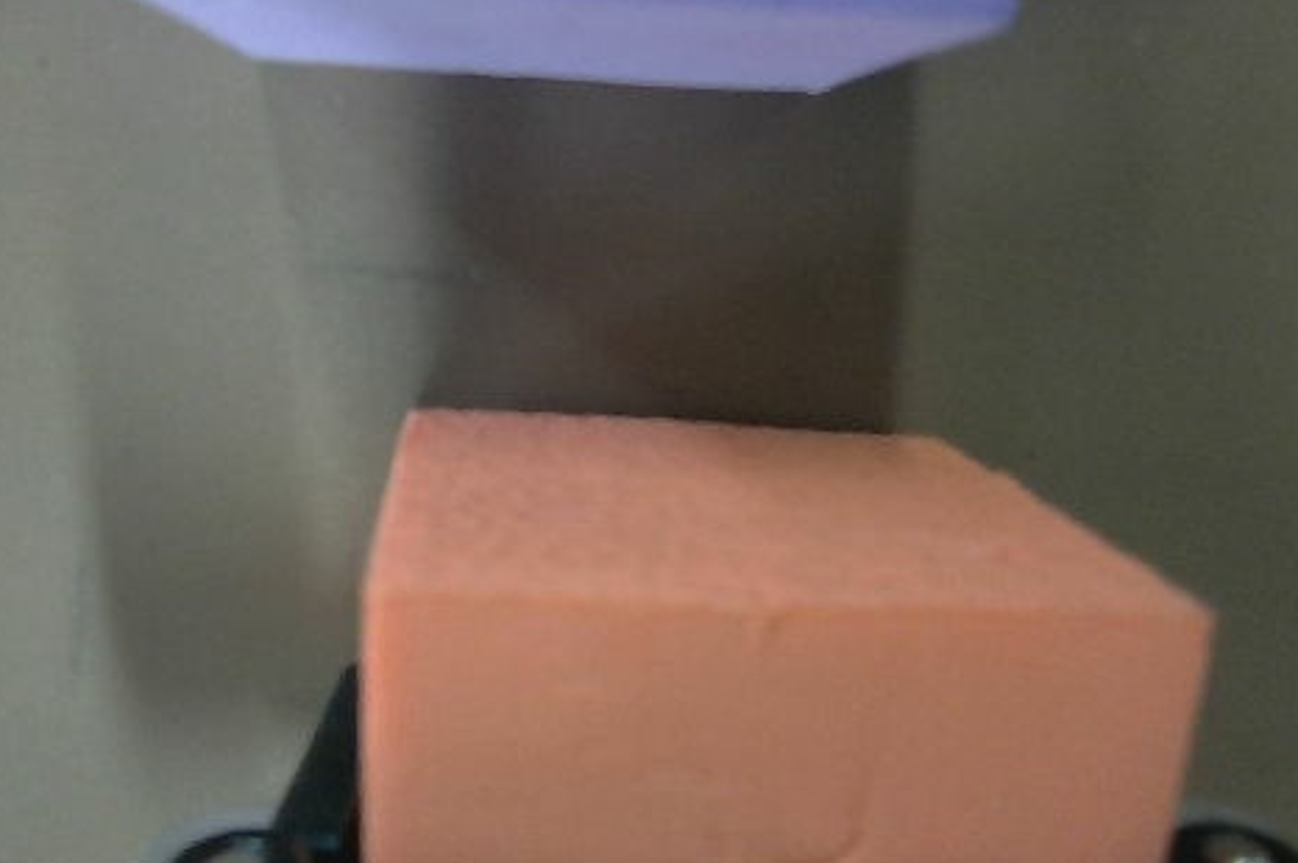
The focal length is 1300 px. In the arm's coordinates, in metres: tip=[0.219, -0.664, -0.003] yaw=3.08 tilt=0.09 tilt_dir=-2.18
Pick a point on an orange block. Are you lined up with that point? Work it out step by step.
Orange block: at (775, 739)
Where the gripper would land: (679, 724)
Gap right in the picture ~ 0.002 m
Gap up in the picture ~ 0.023 m
Picture right, in the arm's axes = (cos(yaw), sin(yaw)) = (cos(3.08), sin(3.08)) = (-0.998, 0.062)
Picture up, in the arm's axes = (-sin(yaw), cos(yaw)) = (-0.062, -0.998)
Move = gap right * picture right + gap up * picture up = 0.002 * (-0.998, 0.062) + 0.023 * (-0.062, -0.998) = (-0.003, -0.023) m
Target = tip + move = (0.219, -0.664) + (-0.003, -0.023) = (0.216, -0.687) m
Distance to move = sqrt((-0.003)**2 + (-0.023)**2) = 0.023 m
Lined up (within 0.02 m)? 0.023 >= 0.02, so no
